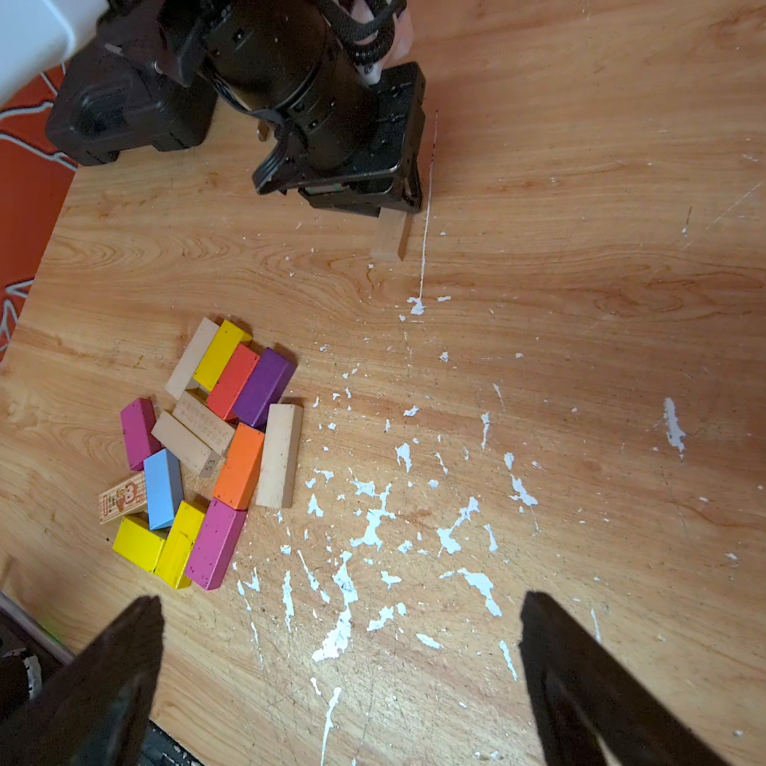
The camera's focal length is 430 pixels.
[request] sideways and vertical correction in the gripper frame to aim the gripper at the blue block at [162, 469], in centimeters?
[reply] 16.5 cm left, 15.5 cm down
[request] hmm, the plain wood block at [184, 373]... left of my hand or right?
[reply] left
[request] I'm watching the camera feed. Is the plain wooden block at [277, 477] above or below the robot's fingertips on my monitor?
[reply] above
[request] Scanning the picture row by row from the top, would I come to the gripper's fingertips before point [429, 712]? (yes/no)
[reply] yes
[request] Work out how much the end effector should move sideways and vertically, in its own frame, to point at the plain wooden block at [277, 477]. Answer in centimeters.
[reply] 5.4 cm left, 12.9 cm down
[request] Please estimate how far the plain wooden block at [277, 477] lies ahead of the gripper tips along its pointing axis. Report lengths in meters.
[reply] approx. 0.204 m
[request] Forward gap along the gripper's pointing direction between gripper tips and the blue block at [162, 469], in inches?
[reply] approx. 9.6 in
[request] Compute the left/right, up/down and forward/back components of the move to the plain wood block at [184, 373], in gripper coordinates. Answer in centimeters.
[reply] 15.3 cm left, 9.3 cm down, 29.9 cm forward
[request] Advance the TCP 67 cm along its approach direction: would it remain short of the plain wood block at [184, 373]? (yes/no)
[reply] no
